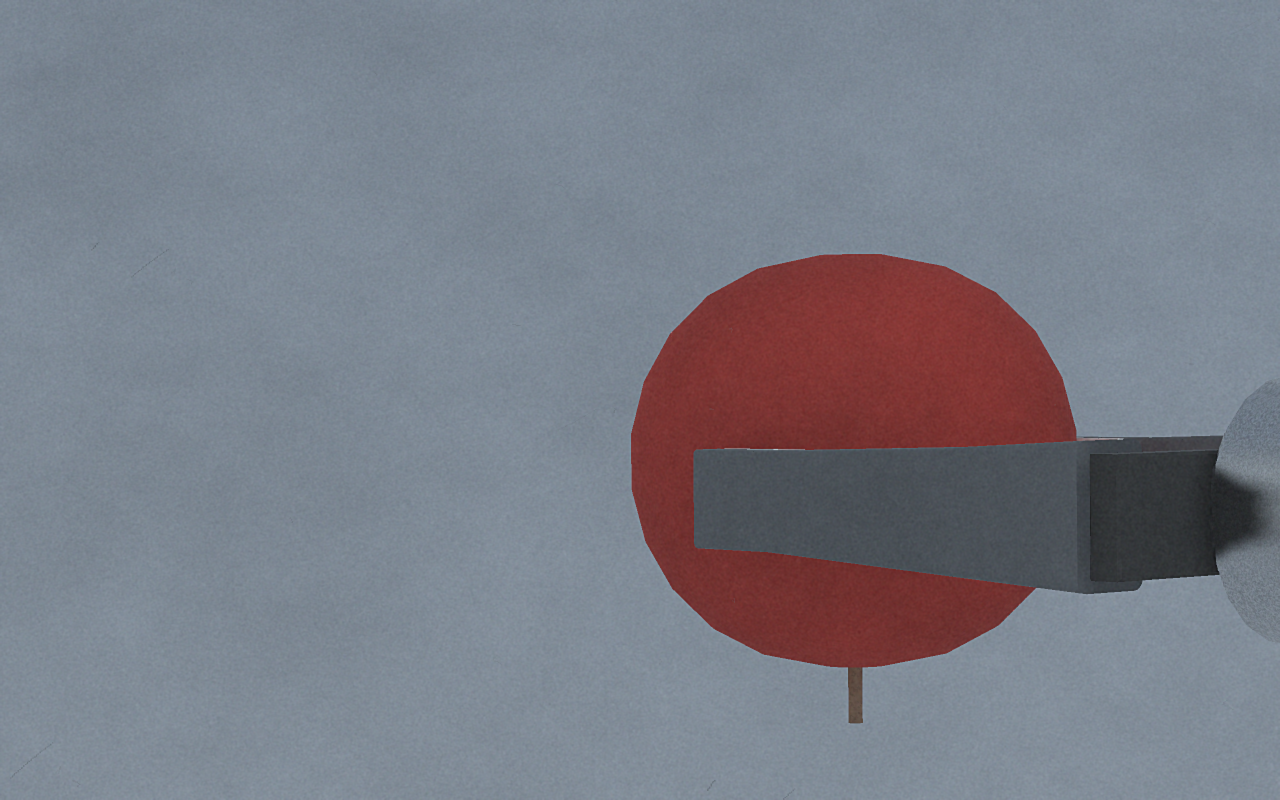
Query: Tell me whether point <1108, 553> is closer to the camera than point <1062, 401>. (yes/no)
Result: yes
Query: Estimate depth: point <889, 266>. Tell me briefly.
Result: Point <889, 266> has a depth from the camera of 0.719 metres.
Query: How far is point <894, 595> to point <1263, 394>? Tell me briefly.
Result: Measured point to point, point <894, 595> and point <1263, 394> are 0.102 metres apart.
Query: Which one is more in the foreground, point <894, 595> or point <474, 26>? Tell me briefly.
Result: Between point <894, 595> and point <474, 26>, the one closer to the camera is point <894, 595>.
